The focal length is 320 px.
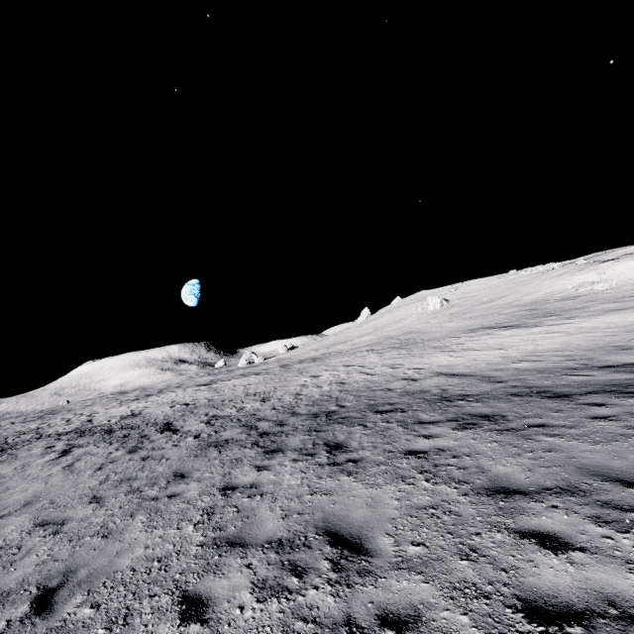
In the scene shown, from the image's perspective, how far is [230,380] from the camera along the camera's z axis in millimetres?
36219

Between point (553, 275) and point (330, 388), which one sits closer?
point (330, 388)

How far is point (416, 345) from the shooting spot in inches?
1089

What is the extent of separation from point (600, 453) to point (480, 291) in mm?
50582

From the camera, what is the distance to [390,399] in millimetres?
12500

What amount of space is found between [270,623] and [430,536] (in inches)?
83.8

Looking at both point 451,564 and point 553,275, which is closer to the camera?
point 451,564

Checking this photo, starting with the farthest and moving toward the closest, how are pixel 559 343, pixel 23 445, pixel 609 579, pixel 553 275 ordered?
pixel 553 275 > pixel 23 445 > pixel 559 343 > pixel 609 579

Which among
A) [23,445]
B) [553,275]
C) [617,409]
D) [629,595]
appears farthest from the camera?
[553,275]

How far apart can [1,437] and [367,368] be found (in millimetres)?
32043

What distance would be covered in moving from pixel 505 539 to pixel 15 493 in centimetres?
1304

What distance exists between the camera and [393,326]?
167 feet

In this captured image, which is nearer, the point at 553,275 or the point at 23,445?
the point at 23,445

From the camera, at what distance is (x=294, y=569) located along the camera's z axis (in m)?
3.96

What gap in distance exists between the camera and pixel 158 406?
26.5m

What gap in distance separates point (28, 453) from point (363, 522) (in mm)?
20147

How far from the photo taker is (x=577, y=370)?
37.1ft

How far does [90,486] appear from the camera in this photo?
8.84 metres

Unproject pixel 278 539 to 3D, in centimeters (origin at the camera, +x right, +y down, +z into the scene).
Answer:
(-56, 326, 465)

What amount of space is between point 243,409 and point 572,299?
30225 millimetres

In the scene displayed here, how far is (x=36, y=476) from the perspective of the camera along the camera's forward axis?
36.6 ft

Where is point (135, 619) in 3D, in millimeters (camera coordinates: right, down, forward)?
(-2080, 3463, 3627)

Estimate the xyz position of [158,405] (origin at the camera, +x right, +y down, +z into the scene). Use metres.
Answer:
(-13.50, 7.57, 27.08)
